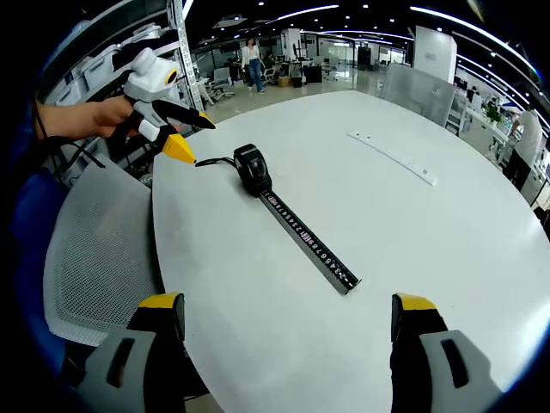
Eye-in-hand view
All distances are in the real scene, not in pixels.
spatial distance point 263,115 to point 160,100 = 19.4 inches
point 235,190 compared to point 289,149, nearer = point 235,190
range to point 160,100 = 8.2 inches
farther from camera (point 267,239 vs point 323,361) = point 267,239
